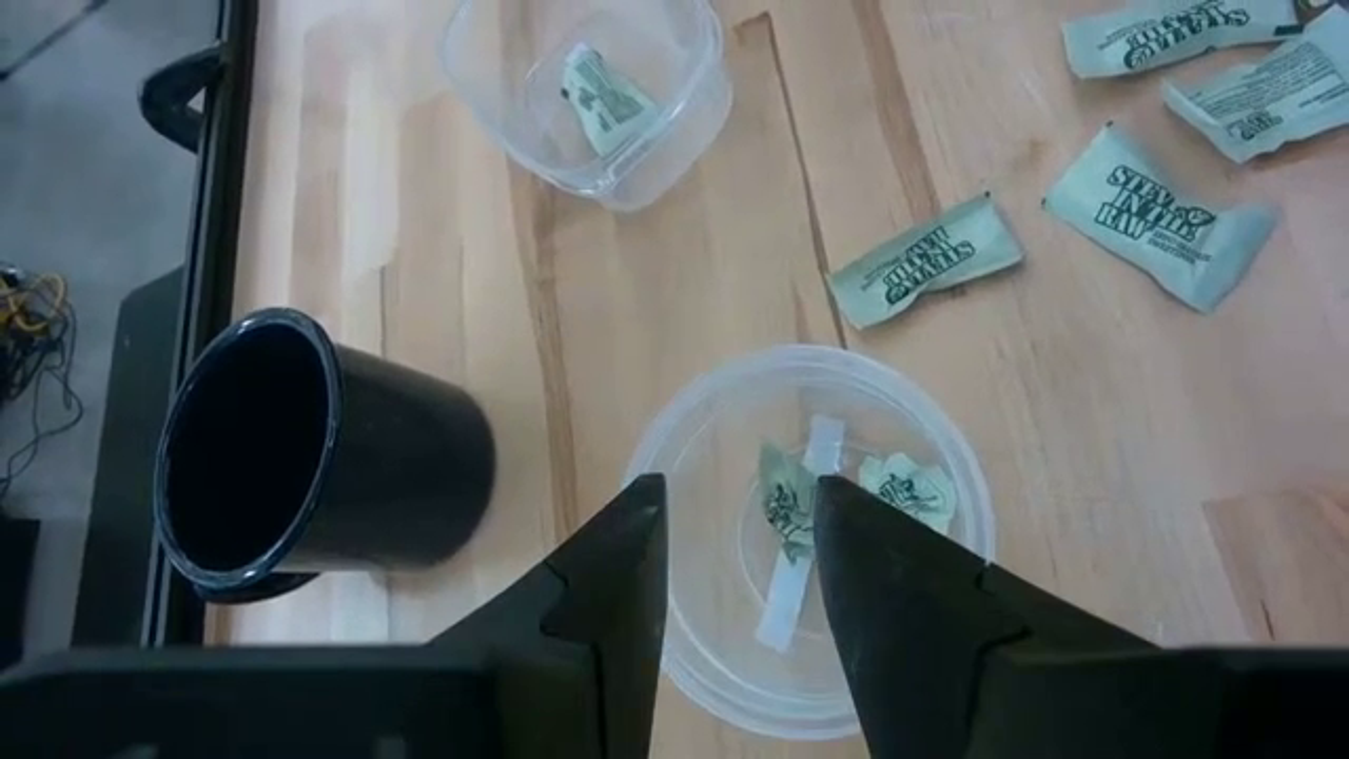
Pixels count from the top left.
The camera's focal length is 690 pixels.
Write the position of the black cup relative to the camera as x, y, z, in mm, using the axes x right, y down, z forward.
-116, 26, 221
